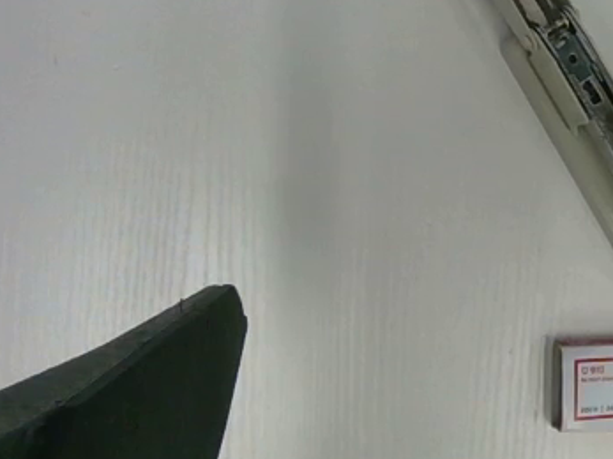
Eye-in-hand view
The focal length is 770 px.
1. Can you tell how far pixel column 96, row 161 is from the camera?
0.323 meters.
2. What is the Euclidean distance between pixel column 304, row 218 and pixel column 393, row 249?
0.039 meters.
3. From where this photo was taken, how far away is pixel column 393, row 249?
0.324 meters.
